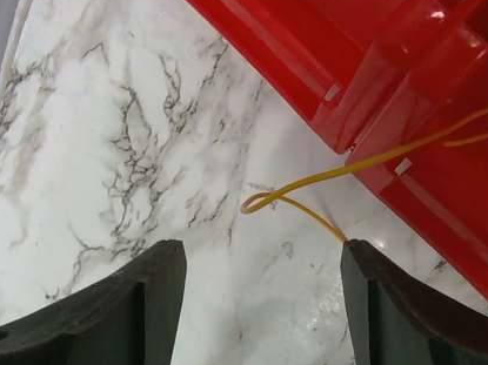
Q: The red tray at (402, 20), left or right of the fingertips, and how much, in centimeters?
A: 3.0 centimeters right
